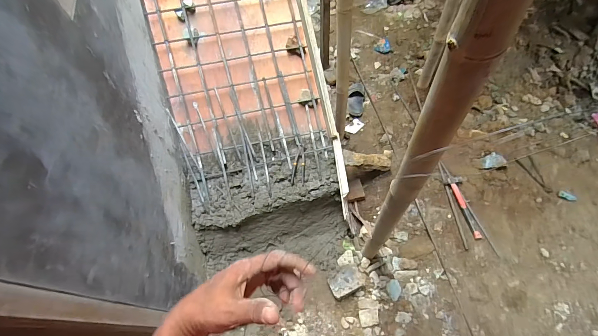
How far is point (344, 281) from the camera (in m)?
1.317
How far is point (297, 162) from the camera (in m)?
1.458
